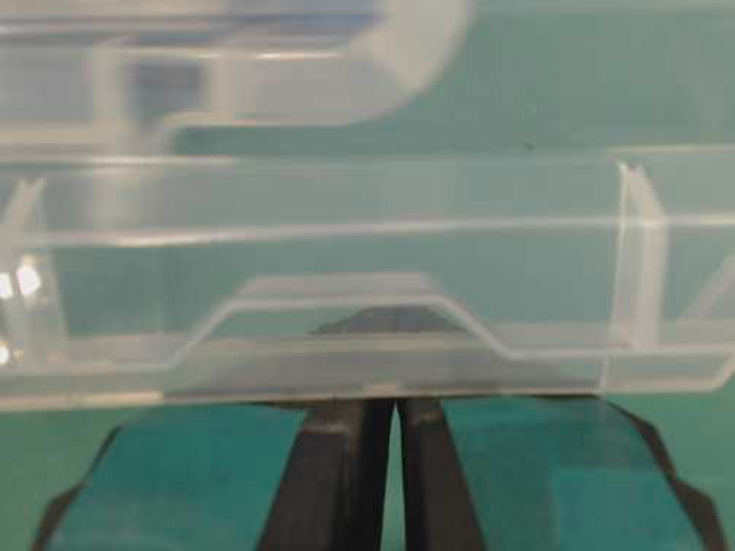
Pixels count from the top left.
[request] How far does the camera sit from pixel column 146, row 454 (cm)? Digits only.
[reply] 8
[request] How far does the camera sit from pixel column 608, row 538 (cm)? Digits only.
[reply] 7
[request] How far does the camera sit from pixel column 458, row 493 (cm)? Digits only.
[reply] 8
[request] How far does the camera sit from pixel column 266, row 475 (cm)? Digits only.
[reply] 8
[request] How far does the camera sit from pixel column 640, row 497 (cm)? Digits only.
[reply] 8
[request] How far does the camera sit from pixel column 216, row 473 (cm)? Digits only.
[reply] 8
